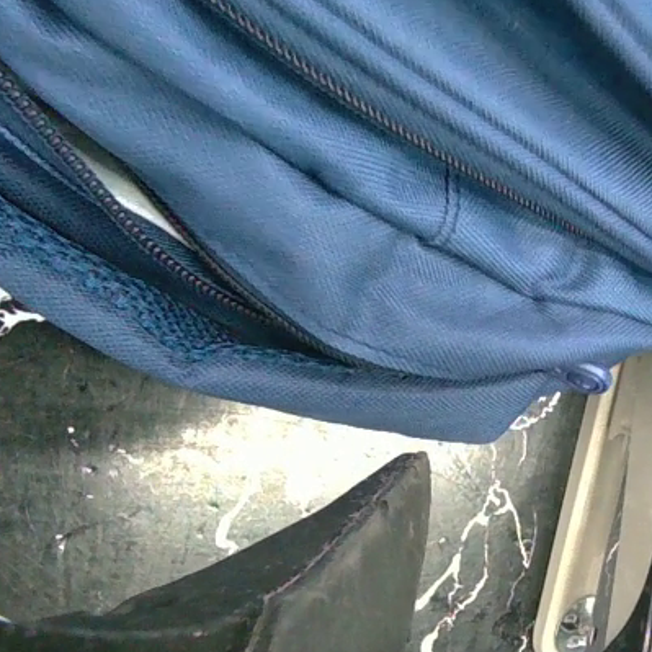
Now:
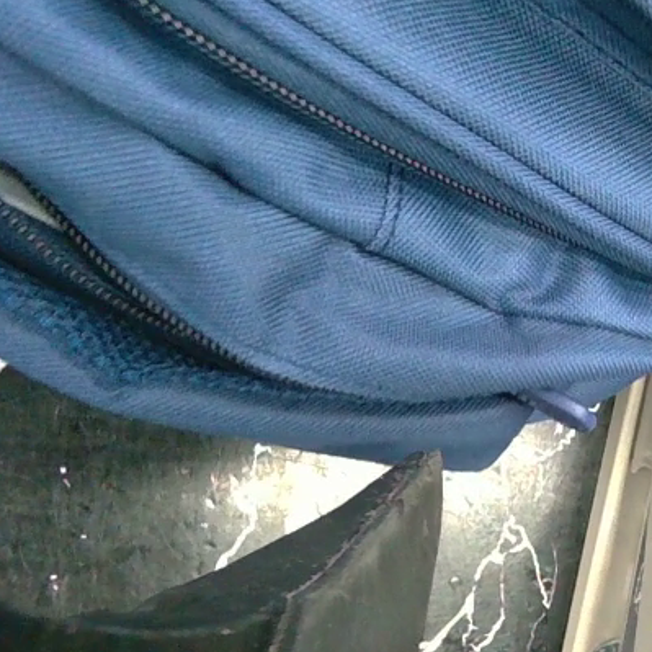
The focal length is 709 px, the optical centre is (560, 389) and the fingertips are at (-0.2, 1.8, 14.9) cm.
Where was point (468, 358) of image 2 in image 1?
[513, 339]
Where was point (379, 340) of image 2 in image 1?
[440, 324]
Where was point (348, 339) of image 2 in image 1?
[415, 323]
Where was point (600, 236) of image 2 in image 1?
[619, 236]
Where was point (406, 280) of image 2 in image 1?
[457, 270]
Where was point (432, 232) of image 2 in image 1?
[484, 229]
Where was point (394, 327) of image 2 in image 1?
[450, 312]
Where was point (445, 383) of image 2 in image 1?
[493, 361]
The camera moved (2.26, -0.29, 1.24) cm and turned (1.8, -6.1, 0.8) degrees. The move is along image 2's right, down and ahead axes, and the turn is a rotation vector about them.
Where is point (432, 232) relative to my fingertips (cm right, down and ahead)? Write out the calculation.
Same point in image 1: (484, 229)
Lens distortion: small
With the camera's turn undone = (484, 229) rotated by (-1.8, 6.1, -0.8) degrees = (558, 254)
Parallax in x = 558 − 432 = 126 px
Pixels from centre = 558 − 560 = -2 px
Depth = (focal length × move right − pixels from centre × move ahead) / parallax = (709 × 2.26 − (-2) × 1.24) / 126 = (1602.34 − (-2.48)) / 126 = 1604.82 / 126 = 12.7 cm
Right of the camera = (x − centre x) × depth / focal length = (432 − 560) × 12.7 / 709 = -2.3 cm
Down from the camera = (y − centre y) × depth / focal length = (232 − 389) × 12.7 / 709 = -2.8 cm
Offset = (right, down, depth) − fingertips = (-2.3, -2.8, 12.7) − (-0.2, 1.8, 14.9) = (-2.1, -4.6, -2.2) cm
Would closing now pinch that exact spot? no
